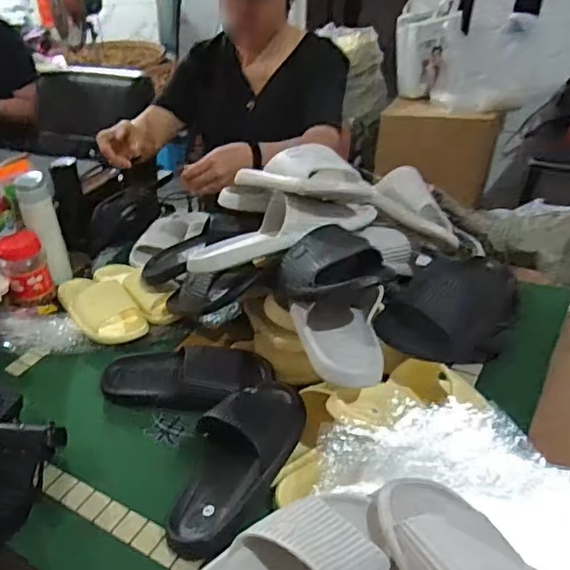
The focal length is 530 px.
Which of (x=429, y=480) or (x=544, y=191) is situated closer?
(x=429, y=480)

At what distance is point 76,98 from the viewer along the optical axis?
1680 millimetres

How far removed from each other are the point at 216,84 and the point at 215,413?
94.2 centimetres

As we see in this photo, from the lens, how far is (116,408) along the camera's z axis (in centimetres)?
75.2

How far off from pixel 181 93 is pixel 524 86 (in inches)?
51.99

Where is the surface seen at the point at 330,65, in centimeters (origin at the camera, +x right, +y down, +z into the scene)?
(7.2, -43.7, 122.9)

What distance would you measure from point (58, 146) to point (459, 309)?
1.477 m

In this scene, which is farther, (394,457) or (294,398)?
(294,398)

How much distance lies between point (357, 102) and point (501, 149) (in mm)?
590

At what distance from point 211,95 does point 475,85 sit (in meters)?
1.209

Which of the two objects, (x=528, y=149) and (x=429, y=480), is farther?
(x=528, y=149)

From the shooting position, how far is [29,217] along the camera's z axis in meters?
0.993

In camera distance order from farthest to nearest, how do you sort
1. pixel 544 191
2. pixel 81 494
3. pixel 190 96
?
1. pixel 544 191
2. pixel 190 96
3. pixel 81 494

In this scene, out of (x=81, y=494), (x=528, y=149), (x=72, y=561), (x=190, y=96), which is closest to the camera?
(x=72, y=561)

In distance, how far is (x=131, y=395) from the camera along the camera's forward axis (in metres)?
0.762

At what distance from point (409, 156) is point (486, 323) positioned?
1.539 m

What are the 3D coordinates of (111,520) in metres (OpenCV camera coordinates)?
(-0.214, 0.292, 0.582)

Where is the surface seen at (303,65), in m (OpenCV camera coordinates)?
(0.019, -0.451, 1.254)

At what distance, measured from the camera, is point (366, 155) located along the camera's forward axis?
2.328m

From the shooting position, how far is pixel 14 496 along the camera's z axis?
0.593m

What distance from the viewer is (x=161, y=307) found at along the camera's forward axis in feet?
3.116

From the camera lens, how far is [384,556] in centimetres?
48.3

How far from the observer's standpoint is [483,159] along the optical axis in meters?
2.132
